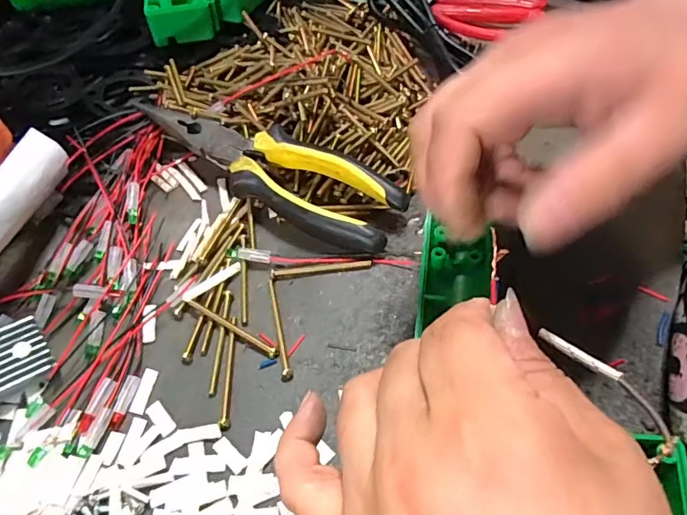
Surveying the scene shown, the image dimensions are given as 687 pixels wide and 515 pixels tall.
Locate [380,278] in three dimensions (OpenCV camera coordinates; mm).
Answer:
(20, 11, 266)

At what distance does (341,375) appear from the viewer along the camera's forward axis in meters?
0.242

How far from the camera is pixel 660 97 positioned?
157 mm

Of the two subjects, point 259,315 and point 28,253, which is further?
point 28,253

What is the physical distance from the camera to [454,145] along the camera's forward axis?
0.535ft

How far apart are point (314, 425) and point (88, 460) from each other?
12.4 cm

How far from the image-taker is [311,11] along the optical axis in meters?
0.405

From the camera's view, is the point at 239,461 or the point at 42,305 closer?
the point at 239,461

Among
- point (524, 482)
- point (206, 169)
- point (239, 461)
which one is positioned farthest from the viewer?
point (206, 169)

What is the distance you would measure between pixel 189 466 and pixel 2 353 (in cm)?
11.1

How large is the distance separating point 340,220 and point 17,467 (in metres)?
0.193

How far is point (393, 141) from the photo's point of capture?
1.031ft

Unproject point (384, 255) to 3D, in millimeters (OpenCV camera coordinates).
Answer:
(23, -1, 270)

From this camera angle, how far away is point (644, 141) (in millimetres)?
158

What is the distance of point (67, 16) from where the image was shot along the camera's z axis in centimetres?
38.8

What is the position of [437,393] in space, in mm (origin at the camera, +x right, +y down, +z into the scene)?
(25, 36, 130)

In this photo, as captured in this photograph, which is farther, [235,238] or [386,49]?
[386,49]

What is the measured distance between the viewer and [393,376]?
0.494 ft

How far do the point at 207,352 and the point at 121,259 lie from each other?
78mm

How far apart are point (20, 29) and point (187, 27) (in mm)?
148

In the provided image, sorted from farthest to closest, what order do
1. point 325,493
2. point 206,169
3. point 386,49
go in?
point 386,49 → point 206,169 → point 325,493

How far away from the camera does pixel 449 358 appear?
0.137 m

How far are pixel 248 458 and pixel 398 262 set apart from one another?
124mm
